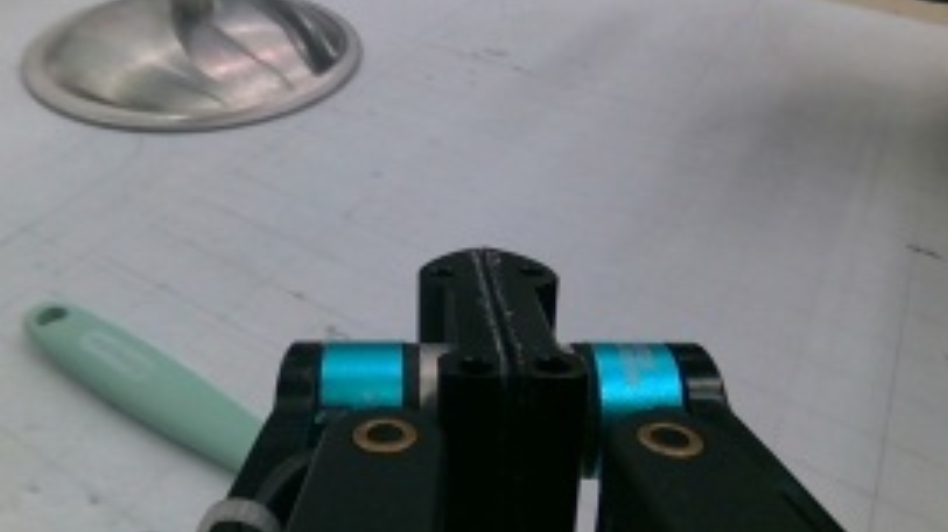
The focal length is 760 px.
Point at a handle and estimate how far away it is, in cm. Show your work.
Pixel: (138, 376)
Edge pixels: (120, 411), (157, 352)
Apparent size = √((157 - 120)² + (411 - 352)²) = 70 px
Real size ≈ 1.7 cm
Distance from the camera = focal length × real size / apparent size = 760 × 1.7 / 70 = 18.5 cm
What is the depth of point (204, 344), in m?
0.21
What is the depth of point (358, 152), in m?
0.29
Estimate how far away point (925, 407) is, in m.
0.20
